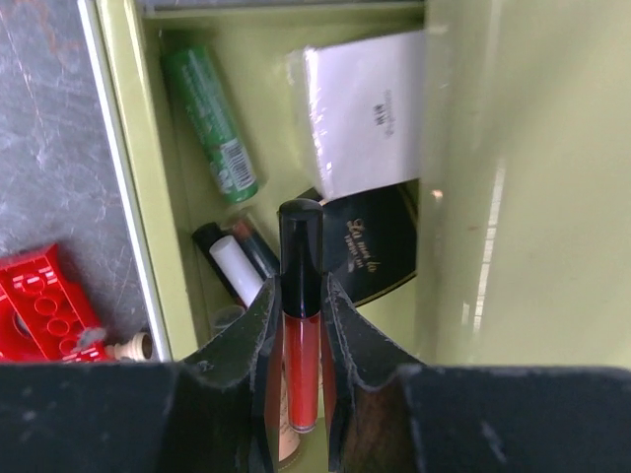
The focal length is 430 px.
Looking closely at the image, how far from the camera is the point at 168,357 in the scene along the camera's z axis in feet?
0.574

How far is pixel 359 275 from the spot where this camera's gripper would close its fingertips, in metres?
0.077

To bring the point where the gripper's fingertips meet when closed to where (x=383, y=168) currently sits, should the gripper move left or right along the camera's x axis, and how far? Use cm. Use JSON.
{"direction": "right", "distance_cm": 3.2}

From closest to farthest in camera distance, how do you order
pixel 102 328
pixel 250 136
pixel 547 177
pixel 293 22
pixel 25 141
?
pixel 547 177
pixel 293 22
pixel 250 136
pixel 25 141
pixel 102 328

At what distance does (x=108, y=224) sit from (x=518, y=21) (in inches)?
9.77

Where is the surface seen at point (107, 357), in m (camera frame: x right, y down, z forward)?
(-0.139, 0.081, 0.280)

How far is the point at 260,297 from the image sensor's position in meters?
0.118

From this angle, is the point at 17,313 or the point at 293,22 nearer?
the point at 293,22

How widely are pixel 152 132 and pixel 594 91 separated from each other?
5.22 inches

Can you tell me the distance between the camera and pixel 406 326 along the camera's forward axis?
259 mm

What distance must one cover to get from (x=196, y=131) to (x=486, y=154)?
0.118 metres

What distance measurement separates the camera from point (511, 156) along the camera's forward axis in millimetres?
127

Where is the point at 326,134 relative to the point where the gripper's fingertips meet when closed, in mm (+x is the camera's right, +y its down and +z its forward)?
(9, -56, 14)

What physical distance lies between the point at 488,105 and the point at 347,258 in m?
0.111

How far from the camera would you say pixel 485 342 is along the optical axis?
15.1 centimetres

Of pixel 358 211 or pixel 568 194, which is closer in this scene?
pixel 568 194

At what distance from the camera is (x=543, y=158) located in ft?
0.416

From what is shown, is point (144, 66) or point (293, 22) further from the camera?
point (293, 22)

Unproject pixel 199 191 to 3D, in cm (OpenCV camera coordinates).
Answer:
(-5.6, -2.2, 20.4)

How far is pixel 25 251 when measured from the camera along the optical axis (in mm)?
261

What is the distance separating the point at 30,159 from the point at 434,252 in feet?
0.769

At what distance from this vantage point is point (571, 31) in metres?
0.114

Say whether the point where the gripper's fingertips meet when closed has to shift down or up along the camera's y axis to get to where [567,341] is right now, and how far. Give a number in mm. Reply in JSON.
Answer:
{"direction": "down", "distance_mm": 20}

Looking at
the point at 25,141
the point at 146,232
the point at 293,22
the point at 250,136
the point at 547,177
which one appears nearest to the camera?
the point at 547,177

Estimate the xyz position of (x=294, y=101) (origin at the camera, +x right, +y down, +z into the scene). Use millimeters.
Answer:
(-9, -61, 190)

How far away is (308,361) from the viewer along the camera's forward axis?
0.467 feet

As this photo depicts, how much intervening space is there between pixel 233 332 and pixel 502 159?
9.2cm
